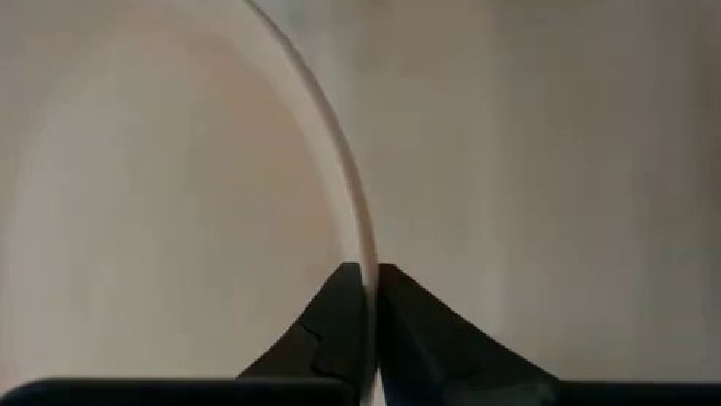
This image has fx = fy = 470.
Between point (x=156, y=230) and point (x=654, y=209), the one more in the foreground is point (x=156, y=230).
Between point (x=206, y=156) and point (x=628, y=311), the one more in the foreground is point (x=206, y=156).
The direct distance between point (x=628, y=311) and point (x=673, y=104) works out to 7.2 centimeters.
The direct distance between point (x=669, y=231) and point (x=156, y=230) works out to 16.5 centimeters.
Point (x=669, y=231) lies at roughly 16.2 centimeters from the camera.
